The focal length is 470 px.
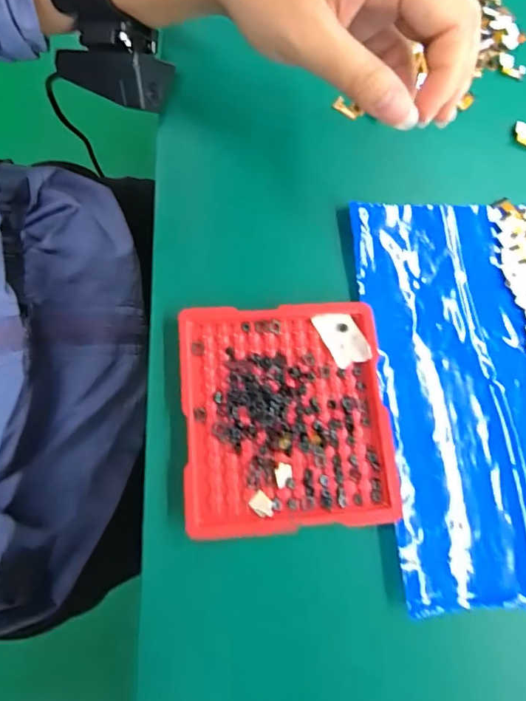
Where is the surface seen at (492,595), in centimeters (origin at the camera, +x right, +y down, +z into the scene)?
(10.0, 10.2, 25.8)

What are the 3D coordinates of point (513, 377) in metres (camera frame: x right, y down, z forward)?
(0.130, 0.009, 0.276)

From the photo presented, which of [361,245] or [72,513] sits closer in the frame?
[361,245]

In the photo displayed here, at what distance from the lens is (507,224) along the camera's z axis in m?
0.278

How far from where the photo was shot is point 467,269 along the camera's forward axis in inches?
10.95

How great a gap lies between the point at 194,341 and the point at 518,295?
0.182m

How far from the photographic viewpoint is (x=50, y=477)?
290 millimetres

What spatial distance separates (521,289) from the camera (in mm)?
278

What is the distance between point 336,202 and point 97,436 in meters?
0.204

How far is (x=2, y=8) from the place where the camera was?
0.192 metres

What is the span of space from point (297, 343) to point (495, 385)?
10.8cm

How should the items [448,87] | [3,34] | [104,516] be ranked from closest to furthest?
[448,87] < [3,34] < [104,516]

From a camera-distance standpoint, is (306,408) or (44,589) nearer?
(306,408)

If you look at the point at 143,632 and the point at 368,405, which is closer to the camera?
the point at 143,632

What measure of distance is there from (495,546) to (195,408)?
154 millimetres

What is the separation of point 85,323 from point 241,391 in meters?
0.121

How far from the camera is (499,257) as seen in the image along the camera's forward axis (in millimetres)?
279

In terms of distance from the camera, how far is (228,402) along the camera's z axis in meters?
0.240

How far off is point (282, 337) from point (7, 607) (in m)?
0.234

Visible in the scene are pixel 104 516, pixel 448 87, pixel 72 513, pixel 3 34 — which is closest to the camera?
pixel 448 87

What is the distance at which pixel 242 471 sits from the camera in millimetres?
242

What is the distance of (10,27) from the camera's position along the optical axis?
7.94 inches

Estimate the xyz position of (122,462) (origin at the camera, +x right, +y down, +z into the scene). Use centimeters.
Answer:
(-10.2, 7.4, 35.1)
